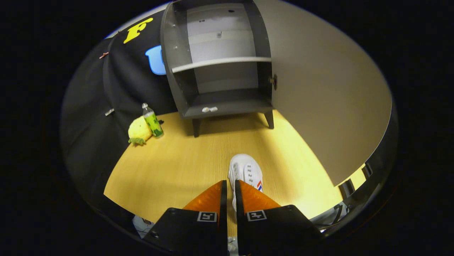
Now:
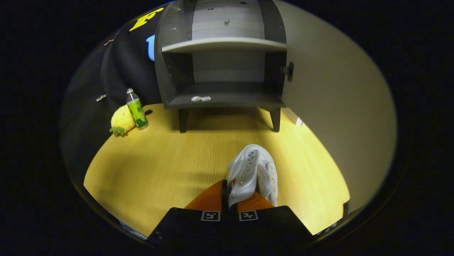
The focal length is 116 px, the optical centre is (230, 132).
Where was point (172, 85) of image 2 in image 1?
[184, 100]
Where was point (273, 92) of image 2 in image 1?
[265, 97]
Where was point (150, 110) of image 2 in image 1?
[161, 120]
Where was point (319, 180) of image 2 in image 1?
[311, 166]
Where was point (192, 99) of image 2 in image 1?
[203, 110]
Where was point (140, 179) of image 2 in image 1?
[167, 177]
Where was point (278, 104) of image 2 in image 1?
[270, 107]
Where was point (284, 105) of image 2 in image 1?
[274, 108]
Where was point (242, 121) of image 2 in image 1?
[243, 123]
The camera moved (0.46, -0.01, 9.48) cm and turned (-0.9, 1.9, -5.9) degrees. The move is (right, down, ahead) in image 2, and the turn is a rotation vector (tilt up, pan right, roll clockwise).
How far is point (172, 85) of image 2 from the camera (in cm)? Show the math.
Same point in image 1: (184, 100)
Lens distortion: too large to triangulate
Estimated depth ≈ 30.0 cm
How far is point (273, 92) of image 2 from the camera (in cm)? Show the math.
Same point in image 1: (265, 97)
Lens distortion: too large to triangulate
Estimated depth ≈ 35.9 cm
